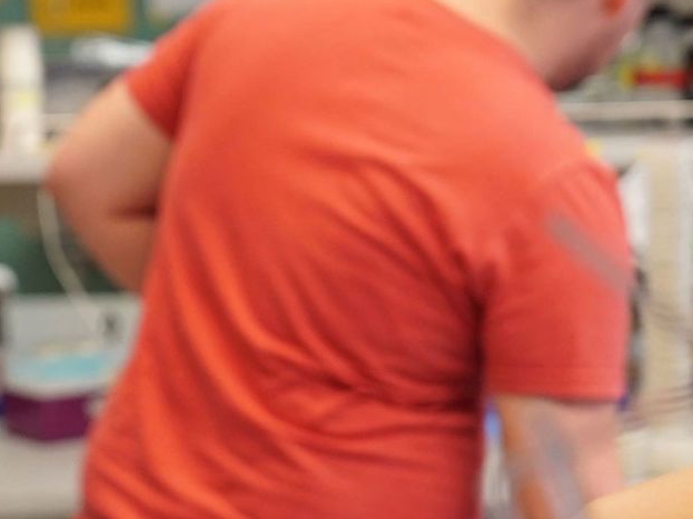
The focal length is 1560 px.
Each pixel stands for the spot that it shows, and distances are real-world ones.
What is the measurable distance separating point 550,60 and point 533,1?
2.8 inches

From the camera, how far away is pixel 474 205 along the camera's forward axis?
148 centimetres

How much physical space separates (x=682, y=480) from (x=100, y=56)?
206cm

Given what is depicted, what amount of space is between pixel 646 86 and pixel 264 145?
1.15 metres

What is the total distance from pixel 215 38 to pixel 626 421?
111 cm

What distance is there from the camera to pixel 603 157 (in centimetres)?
237

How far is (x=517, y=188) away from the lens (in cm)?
149

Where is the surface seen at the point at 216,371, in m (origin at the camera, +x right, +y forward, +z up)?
(-0.13, 1.60, -0.11)

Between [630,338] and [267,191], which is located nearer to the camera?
[630,338]

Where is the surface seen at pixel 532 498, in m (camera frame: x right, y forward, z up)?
(0.05, 0.46, -0.07)

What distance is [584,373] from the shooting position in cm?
132

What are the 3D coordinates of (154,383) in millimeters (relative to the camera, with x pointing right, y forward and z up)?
(-205, 1661, -133)

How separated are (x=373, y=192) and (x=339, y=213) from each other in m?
0.04

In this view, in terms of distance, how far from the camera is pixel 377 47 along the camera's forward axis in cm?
155

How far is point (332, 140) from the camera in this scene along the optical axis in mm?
1547

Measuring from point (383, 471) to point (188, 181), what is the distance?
1.20 feet

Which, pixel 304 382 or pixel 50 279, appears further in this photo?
pixel 50 279

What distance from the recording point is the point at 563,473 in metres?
0.45

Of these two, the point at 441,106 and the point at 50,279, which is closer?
the point at 441,106

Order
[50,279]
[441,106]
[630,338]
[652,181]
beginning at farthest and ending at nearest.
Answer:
[50,279]
[652,181]
[441,106]
[630,338]

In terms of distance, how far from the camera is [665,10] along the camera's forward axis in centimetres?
258

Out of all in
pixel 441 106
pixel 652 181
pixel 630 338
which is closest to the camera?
pixel 630 338

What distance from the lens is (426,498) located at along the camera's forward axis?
5.18 feet
